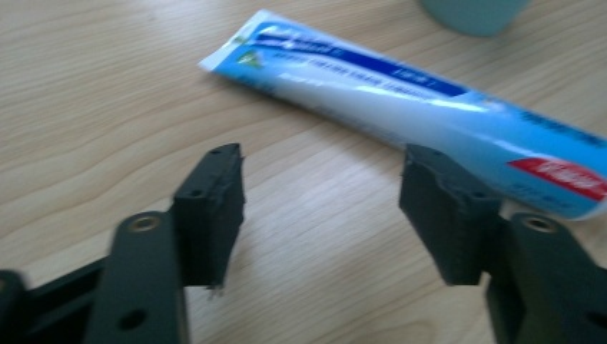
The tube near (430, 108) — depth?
135 mm
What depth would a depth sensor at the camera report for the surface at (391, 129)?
145 mm
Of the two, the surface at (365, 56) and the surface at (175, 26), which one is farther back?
The surface at (175, 26)
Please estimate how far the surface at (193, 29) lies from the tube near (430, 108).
140 mm
